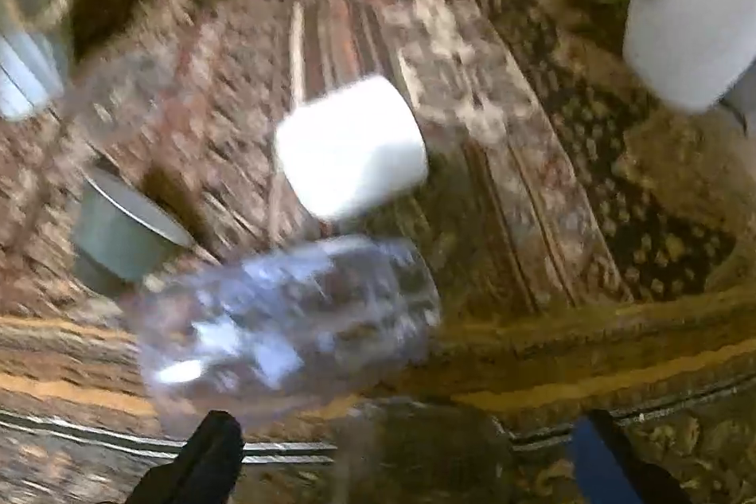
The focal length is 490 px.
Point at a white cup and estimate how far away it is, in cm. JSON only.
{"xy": [349, 160], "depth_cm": 24.6}
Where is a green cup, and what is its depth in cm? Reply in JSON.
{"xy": [126, 232], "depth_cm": 20.9}
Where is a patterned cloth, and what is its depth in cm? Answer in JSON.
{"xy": [652, 303], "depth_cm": 27.3}
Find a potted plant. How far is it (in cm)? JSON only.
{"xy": [699, 25], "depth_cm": 30.2}
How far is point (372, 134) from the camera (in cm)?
24.5
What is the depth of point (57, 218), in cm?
27.0
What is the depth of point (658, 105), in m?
0.38
